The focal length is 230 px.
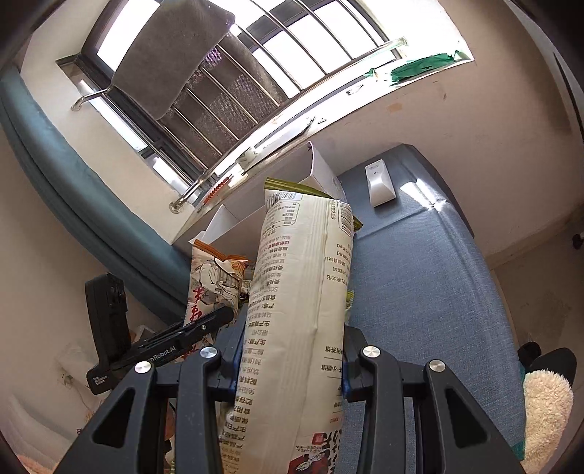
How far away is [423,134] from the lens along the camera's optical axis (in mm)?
402

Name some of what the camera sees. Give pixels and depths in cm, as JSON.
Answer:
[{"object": "cream printed bag", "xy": [302, 284], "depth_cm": 9.7}]

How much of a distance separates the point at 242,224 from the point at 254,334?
0.929 ft

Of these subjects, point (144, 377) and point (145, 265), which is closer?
point (144, 377)

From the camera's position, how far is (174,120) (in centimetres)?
88.5

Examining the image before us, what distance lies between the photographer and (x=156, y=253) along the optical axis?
0.740 m

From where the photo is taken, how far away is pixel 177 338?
6.53 inches

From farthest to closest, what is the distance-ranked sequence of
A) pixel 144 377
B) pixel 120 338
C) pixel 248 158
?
pixel 248 158, pixel 120 338, pixel 144 377

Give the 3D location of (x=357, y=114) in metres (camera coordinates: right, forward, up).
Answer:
(0.155, 0.414, 0.306)

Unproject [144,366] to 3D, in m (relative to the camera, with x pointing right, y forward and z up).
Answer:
(-0.054, 0.064, -0.044)

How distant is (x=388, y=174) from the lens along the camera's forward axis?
0.383m

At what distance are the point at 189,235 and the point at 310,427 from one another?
0.826 meters

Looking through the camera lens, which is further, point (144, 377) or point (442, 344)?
point (442, 344)

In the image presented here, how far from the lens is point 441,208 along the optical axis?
251 millimetres

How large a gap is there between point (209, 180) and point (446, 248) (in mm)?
1279

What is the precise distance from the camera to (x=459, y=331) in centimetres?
15.2

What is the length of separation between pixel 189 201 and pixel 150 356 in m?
1.101

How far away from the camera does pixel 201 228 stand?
752mm
